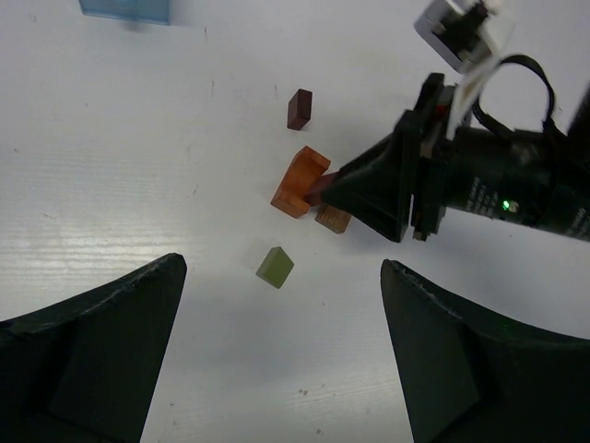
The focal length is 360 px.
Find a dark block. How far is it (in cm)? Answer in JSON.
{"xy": [300, 105], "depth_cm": 34.6}
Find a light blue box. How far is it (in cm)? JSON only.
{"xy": [148, 13], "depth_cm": 32.3}
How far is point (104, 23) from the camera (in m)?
0.319
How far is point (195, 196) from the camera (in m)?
0.329
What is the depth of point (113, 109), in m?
0.313
